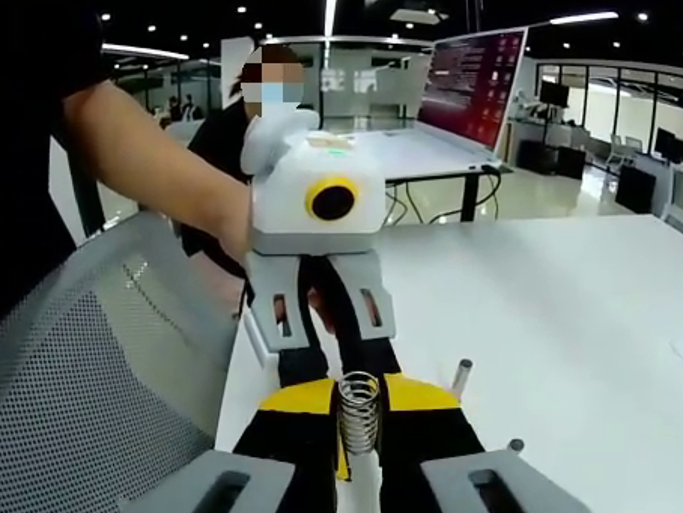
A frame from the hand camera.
In terms of distance to the camera, between the spot at pixel <579, 232> and the spot at pixel <570, 148> the larger belongs to the spot at pixel <570, 148>.
In the real scene, the spot at pixel <485, 438> and the spot at pixel <570, 148> are separated by 5550 mm, point to point.
The depth gap between the spot at pixel <122, 379> and the farther spot at pixel <238, 56> is 4574 mm.
From where the picture was taken, the spot at pixel <452, 262> is about 492 mm away.
The distance from the camera to the spot at pixel <170, 101> is 4843 mm.
The spot at pixel <485, 438> lies at roughly 223 mm from the camera.
Taking depth into account, the spot at pixel <579, 232> and the spot at pixel <170, 101> are 6341 mm apart.
